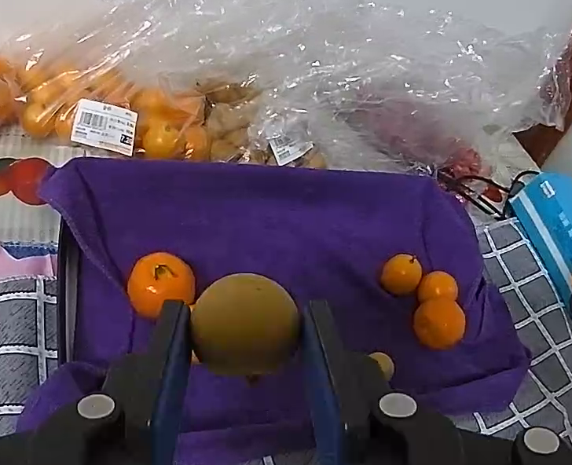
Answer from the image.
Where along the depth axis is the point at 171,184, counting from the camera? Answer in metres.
It's 0.353 m away.
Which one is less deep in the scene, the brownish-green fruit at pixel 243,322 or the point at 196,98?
The brownish-green fruit at pixel 243,322, I think.
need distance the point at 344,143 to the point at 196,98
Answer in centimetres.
Around 13.8 cm, point to point.
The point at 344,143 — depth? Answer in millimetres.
430 mm or so.
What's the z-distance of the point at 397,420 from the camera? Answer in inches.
Its depth is about 3.0 in.
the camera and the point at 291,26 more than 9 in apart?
yes
